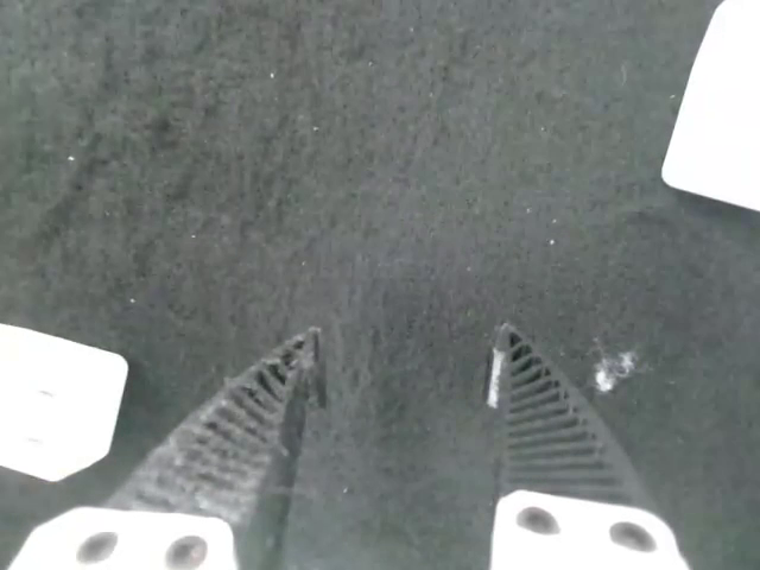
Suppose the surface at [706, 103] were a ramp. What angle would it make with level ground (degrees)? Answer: 3°
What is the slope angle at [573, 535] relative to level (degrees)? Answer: 64°
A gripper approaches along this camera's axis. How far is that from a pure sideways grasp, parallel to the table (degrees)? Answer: 86°
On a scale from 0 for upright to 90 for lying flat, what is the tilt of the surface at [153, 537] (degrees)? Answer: 20°
